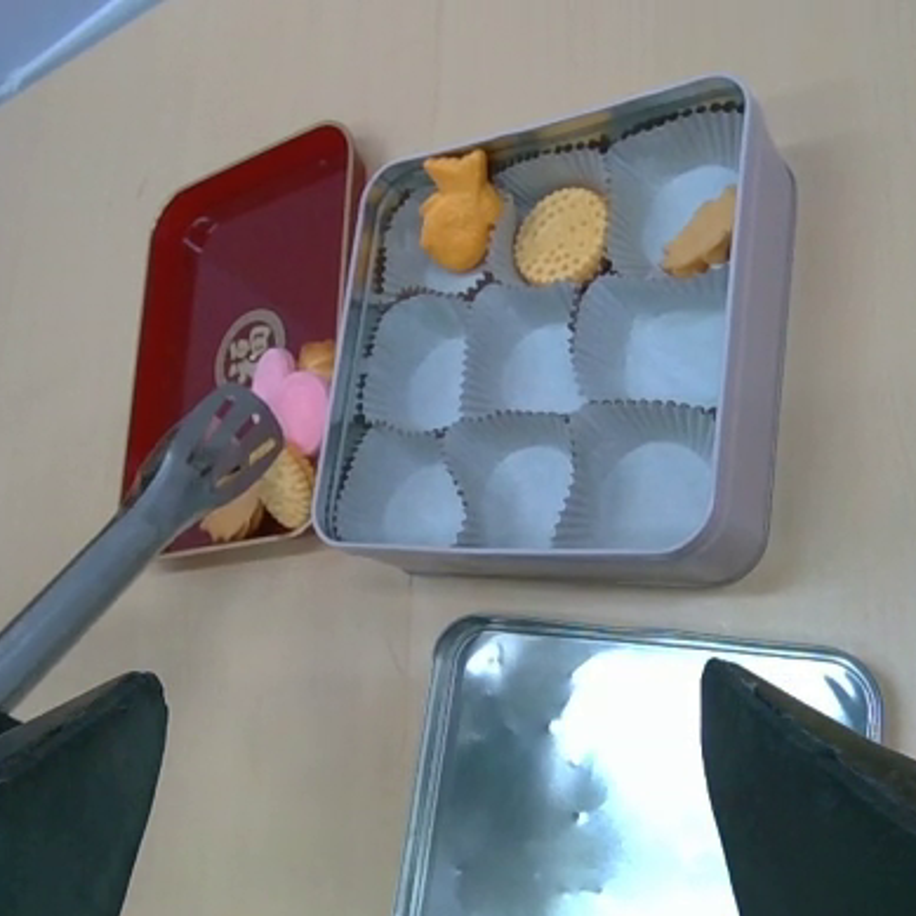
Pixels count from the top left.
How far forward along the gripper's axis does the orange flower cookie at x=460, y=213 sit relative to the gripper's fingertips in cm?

approximately 31.2 cm

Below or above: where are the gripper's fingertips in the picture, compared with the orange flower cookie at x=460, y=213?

below

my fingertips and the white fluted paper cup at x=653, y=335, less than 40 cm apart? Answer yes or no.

yes

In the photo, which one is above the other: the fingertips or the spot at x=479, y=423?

the spot at x=479, y=423

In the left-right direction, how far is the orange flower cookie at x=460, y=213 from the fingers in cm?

right by 0.6 cm

